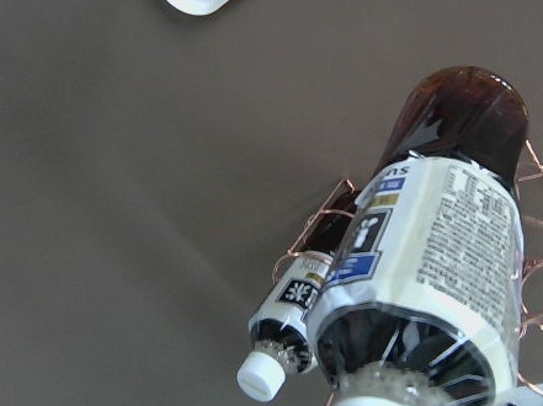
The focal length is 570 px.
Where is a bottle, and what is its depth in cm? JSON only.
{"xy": [415, 314], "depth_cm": 16.1}
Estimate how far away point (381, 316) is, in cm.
16.4
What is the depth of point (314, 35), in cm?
47.3
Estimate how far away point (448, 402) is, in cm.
15.9
